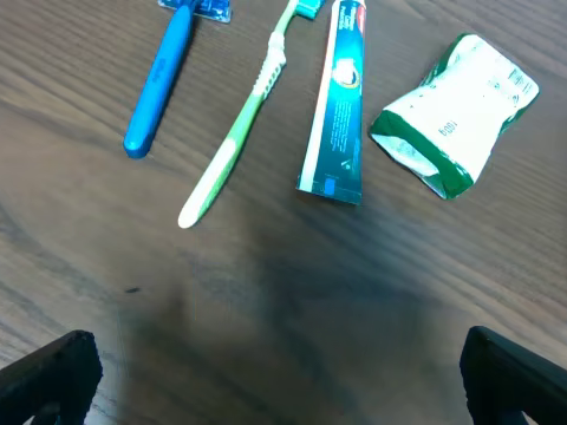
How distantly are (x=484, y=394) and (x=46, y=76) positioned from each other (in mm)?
232

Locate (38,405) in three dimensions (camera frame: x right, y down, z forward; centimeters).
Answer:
(-4.7, 3.7, 7.1)

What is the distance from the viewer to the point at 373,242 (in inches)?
7.52

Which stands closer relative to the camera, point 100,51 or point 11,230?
point 11,230

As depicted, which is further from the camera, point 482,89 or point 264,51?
point 264,51

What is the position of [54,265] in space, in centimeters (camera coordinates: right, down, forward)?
(-9.9, 2.3, 16.2)

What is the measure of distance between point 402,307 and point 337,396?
50 millimetres

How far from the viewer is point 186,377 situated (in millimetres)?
154

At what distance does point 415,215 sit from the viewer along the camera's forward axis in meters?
0.201

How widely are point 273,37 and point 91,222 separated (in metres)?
0.146

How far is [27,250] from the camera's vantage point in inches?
6.38

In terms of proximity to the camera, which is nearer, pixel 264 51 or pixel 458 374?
pixel 458 374

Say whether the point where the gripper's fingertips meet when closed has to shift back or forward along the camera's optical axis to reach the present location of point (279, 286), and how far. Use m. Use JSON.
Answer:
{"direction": "forward", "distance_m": 0.080}

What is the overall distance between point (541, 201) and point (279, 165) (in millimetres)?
149

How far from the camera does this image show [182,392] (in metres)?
0.152

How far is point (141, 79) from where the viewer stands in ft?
0.674

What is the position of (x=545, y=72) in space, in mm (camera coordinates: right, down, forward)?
(175, -94, 260)

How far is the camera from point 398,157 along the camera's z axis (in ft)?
0.673

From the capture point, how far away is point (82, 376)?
0.087 meters

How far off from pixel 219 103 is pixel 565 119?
0.216m

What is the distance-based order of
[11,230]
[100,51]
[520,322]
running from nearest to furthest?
1. [11,230]
2. [520,322]
3. [100,51]

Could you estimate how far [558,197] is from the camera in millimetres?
221

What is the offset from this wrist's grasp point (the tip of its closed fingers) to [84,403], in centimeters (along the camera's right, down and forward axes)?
(-4.2, 1.1, -0.8)

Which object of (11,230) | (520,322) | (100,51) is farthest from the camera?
(100,51)

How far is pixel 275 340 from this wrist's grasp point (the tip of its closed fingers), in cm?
7.4

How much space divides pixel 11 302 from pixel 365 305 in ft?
0.500

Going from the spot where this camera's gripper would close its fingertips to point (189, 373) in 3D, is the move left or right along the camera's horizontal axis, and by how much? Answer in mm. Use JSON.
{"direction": "left", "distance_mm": 34}
